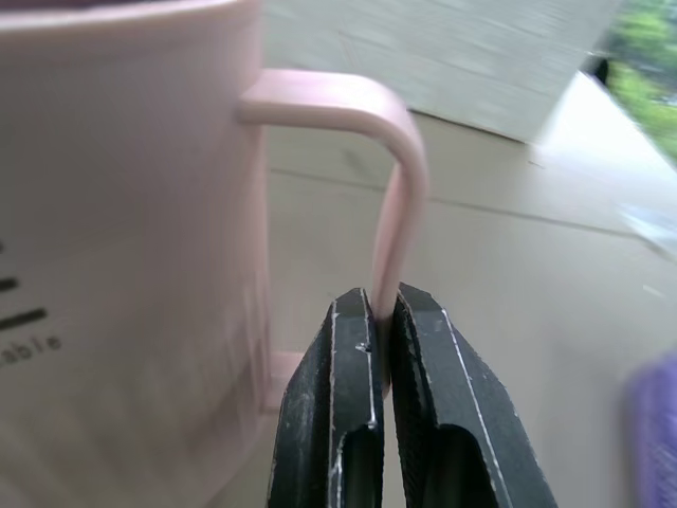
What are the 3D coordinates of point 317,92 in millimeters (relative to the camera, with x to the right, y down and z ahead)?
(-2, -25, 65)

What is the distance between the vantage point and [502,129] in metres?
0.297

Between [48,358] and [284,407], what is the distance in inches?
1.41

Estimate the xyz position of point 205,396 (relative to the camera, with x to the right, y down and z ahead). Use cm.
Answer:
(-2.6, 2.9, 8.5)

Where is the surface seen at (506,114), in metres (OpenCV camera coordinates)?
(0.121, -0.097, 0.290)

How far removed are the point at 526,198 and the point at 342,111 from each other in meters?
0.224

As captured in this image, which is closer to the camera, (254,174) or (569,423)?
(254,174)

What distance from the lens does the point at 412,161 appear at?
6.4 cm

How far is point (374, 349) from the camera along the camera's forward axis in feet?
0.231

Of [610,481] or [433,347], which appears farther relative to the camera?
[610,481]

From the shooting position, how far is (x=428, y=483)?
0.207 ft

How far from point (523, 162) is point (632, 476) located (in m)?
0.196

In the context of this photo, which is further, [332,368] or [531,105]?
[531,105]

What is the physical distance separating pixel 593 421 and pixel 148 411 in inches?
6.17

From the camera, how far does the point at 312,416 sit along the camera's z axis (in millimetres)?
61

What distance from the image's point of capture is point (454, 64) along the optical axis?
0.908 feet

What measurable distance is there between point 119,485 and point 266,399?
37mm

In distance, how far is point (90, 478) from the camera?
8.1 cm

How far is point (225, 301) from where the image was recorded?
0.077m

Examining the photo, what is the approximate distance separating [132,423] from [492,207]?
213 millimetres

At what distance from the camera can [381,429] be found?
0.200 ft

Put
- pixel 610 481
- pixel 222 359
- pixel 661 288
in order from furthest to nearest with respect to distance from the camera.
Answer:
pixel 661 288 > pixel 610 481 > pixel 222 359

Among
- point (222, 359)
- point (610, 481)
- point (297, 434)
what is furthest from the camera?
point (610, 481)
